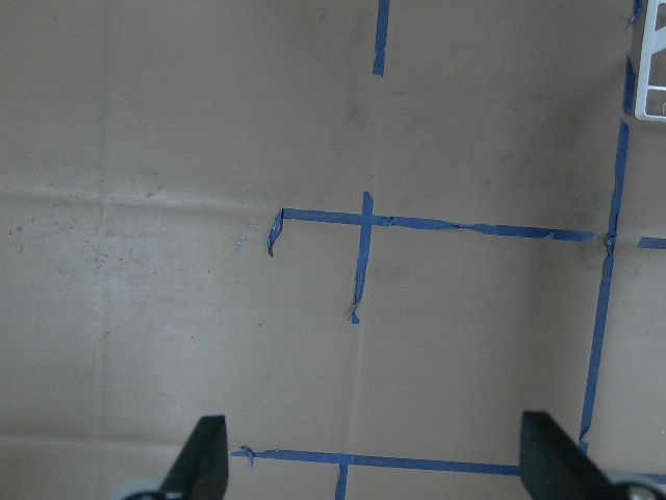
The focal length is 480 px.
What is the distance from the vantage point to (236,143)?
456 millimetres

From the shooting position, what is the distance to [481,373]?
1.582 ft

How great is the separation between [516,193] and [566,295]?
0.113m

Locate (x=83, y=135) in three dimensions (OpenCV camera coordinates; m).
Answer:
(-0.236, -0.107, 0.453)

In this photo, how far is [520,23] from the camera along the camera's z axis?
450mm

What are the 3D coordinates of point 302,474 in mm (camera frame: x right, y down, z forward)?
(-33, 227, 490)

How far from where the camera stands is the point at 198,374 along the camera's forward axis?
478 millimetres

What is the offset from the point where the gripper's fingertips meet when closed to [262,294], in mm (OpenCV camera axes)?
(-82, -15, 311)

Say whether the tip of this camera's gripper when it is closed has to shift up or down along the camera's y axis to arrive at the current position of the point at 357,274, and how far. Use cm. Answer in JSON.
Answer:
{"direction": "up", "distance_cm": 3.4}

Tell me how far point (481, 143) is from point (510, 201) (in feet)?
0.206

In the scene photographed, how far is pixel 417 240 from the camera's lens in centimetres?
46.8

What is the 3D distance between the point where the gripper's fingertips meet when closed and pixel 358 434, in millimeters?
351

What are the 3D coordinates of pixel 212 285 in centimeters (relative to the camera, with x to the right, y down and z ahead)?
(-11.9, 3.5, 47.0)

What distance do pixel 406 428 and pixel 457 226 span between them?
20.8 centimetres

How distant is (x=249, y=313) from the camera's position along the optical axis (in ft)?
1.551

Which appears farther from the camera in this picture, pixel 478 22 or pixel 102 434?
pixel 102 434

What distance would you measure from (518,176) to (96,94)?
40.5 centimetres

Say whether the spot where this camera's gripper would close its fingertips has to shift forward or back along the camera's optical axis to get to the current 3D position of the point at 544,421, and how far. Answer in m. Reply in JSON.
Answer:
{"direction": "back", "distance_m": 0.024}

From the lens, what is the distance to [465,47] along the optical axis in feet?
1.480

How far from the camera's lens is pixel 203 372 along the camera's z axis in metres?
0.478

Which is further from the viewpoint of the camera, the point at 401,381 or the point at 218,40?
the point at 401,381

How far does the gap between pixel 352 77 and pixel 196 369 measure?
0.319 meters

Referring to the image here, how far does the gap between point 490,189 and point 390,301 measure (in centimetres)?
14.5

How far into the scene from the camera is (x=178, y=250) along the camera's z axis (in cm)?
46.6
